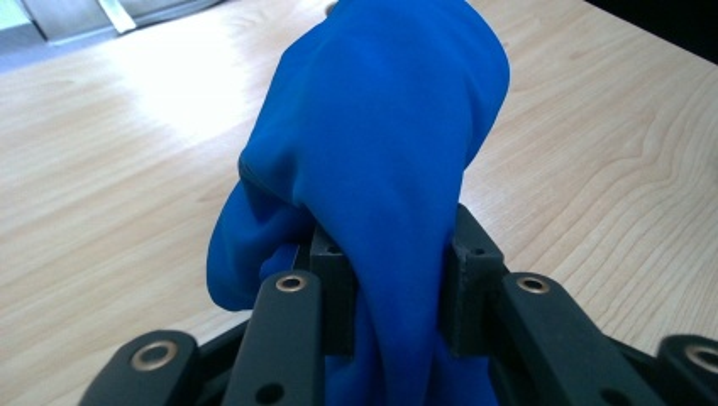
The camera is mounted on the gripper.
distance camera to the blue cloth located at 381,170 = 7.6 centimeters
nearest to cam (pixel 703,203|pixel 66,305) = pixel 66,305
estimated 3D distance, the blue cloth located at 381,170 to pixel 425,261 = 2.1 centimeters
